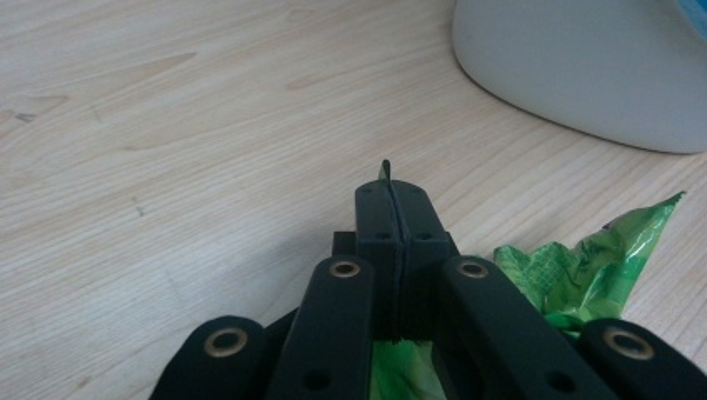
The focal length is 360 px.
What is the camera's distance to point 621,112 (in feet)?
0.607

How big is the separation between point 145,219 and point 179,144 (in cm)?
4.3

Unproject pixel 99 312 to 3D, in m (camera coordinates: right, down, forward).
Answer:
(-0.101, 0.045, 0.143)

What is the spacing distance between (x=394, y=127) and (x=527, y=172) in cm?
7.5

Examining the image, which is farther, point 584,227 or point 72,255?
point 584,227

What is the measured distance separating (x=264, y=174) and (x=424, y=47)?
137mm

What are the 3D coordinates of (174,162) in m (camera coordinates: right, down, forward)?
(-0.089, -0.019, 0.179)

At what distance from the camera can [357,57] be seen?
0.226 meters

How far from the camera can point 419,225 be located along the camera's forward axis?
3.57 inches

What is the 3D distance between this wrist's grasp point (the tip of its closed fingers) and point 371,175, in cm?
7.3

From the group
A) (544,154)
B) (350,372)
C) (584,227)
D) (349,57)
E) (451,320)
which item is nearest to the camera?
(350,372)

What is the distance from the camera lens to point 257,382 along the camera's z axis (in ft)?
0.175

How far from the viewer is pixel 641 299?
6.39 inches

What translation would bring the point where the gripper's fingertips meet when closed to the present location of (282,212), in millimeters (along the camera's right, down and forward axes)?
(-43, 4, 58)

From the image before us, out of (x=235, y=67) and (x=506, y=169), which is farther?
(x=235, y=67)

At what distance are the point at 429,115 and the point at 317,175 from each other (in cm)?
7.5

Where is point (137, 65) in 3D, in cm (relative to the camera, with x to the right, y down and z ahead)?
(-12.6, -7.9, 20.9)

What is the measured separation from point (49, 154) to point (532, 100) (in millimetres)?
253

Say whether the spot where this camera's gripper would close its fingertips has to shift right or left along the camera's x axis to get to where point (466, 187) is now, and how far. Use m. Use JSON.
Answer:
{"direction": "right", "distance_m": 0.047}

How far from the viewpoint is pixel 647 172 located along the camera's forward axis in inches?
7.78

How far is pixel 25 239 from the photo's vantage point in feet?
0.508

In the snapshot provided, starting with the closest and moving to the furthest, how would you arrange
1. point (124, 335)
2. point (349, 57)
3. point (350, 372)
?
point (350, 372) < point (124, 335) < point (349, 57)

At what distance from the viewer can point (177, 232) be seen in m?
0.161

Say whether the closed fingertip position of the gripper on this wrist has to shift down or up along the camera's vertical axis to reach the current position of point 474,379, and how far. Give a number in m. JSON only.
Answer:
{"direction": "down", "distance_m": 0.031}

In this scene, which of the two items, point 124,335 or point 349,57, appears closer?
point 124,335

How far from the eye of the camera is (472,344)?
60mm

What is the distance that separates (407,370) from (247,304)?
0.079m
